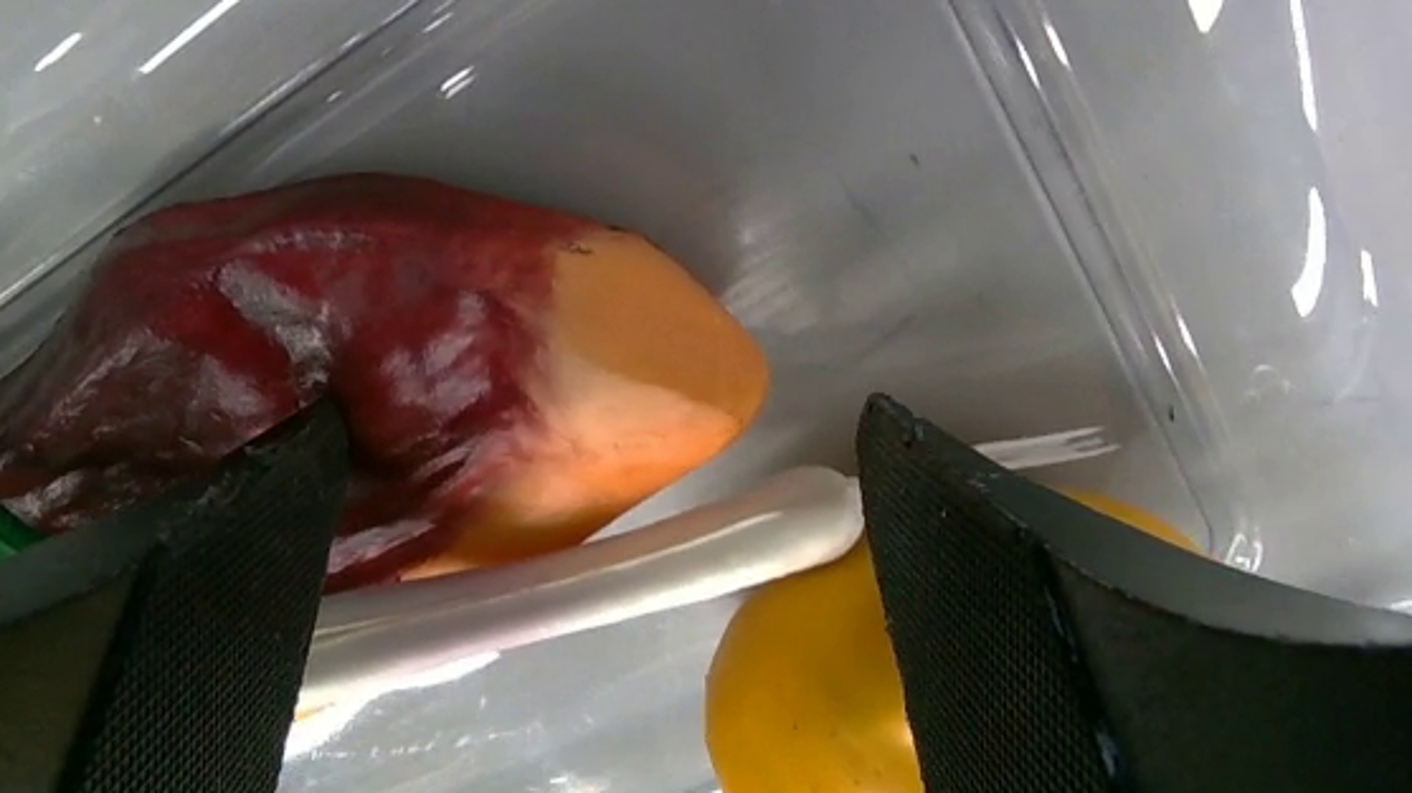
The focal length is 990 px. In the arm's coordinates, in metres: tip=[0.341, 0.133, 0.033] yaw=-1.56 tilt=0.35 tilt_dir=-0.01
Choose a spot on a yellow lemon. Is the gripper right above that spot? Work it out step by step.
Yellow lemon: at (830, 725)
Spot straight below the gripper: (592, 406)
Error right in the image ≈ 0.036 m
Error up in the image ≈ -0.040 m
Image right, in the arm's axes = (cos(yaw), sin(yaw)) = (cos(-1.56), sin(-1.56)) = (0.011, -1.000)
Image up, in the arm's axes = (-sin(yaw), cos(yaw)) = (1.000, 0.011)
Move = error right * image right + error up * image up = 0.036 * (0.011, -1.000) + (-0.040) * (1.000, 0.011) = (-0.040, -0.036) m
New position = tip + move = (0.341, 0.133) + (-0.040, -0.036) = (0.301, 0.097) m
Distance to move = sqrt((-0.040)^2 + (-0.036)^2) = 0.054 m
Lined up (within 0.02 m)? 0.054 >= 0.02, so no
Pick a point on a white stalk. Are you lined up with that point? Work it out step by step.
White stalk: at (602, 558)
Spot straight below the gripper: (592, 406)
Error right in the image ≈ 0.002 m
Error up in the image ≈ -0.020 m
Image right, in the arm's axes = (cos(yaw), sin(yaw)) = (cos(-1.56), sin(-1.56)) = (0.011, -1.000)
Image up, in the arm's axes = (-sin(yaw), cos(yaw)) = (1.000, 0.011)
Move = error right * image right + error up * image up = 0.002 * (0.011, -1.000) + (-0.020) * (1.000, 0.011) = (-0.020, -0.002) m
New position = tip + move = (0.341, 0.133) + (-0.020, -0.002) = (0.321, 0.131) m
Distance to move = sqrt((-0.020)^2 + (-0.002)^2) = 0.02010 m
Lined up (within 0.02 m)? 0.02010 >= 0.02, so no
